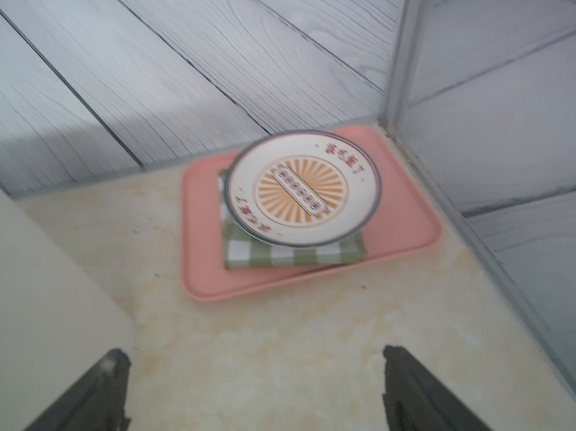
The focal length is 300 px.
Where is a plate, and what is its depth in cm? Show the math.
Pixel: (302, 187)
Endpoints: (225, 189), (379, 189)
Size in pixels = 379 - 225 = 154 px
Actual size: about 18.7 cm
Distance = focal length * actual size / size in pixels = 300 * 18.7 / 154 = 36.4 cm
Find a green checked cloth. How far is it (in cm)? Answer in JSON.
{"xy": [281, 256], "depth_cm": 32.2}
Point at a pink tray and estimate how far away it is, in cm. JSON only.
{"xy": [406, 194], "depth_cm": 38.2}
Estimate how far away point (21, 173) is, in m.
0.50
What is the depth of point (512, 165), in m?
0.34
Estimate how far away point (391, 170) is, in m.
0.41
